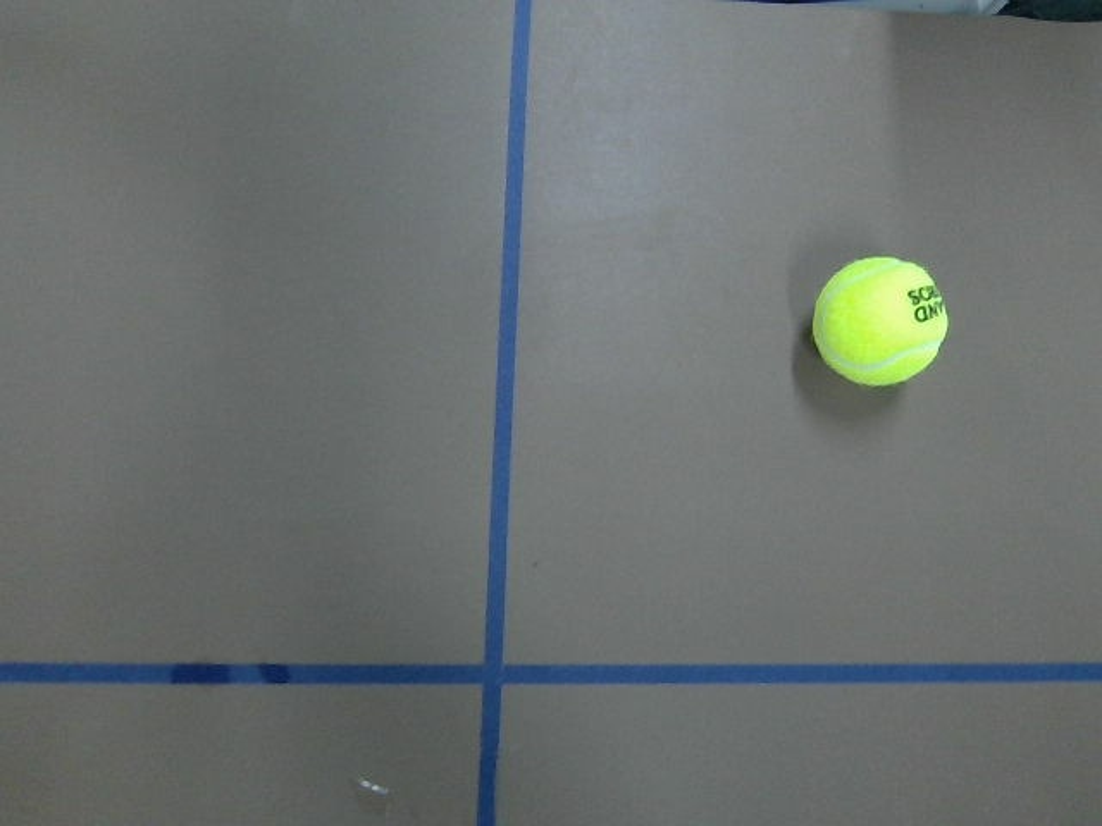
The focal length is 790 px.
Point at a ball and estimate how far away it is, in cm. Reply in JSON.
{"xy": [882, 322], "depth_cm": 39.6}
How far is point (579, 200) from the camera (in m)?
0.464
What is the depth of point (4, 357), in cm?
42.6
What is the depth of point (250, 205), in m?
0.449
